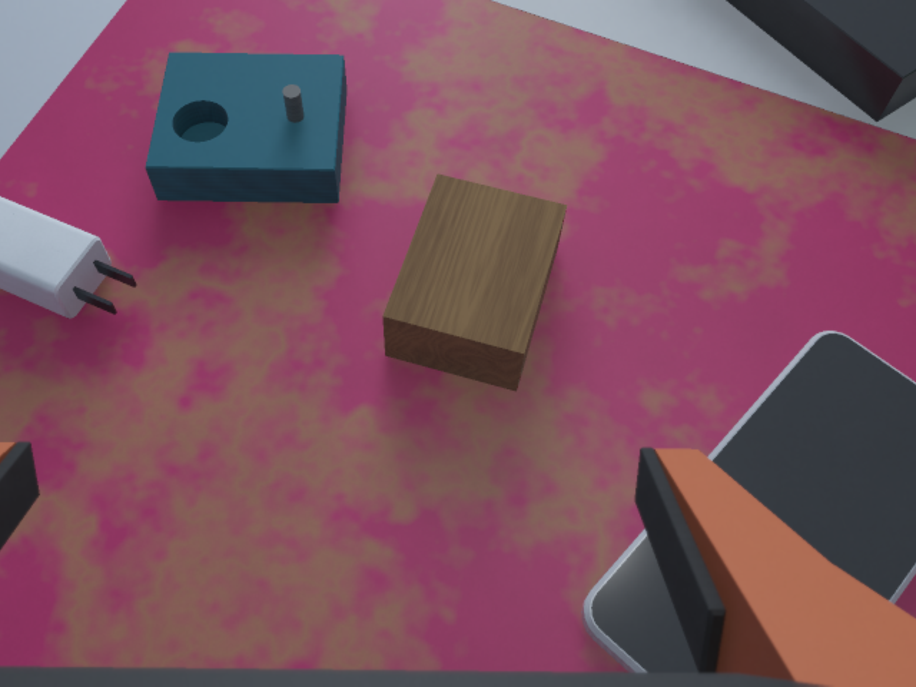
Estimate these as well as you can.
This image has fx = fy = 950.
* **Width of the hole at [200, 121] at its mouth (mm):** 22
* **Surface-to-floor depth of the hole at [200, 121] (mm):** 12
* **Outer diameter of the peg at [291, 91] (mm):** 7
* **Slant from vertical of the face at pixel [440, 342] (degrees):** 0
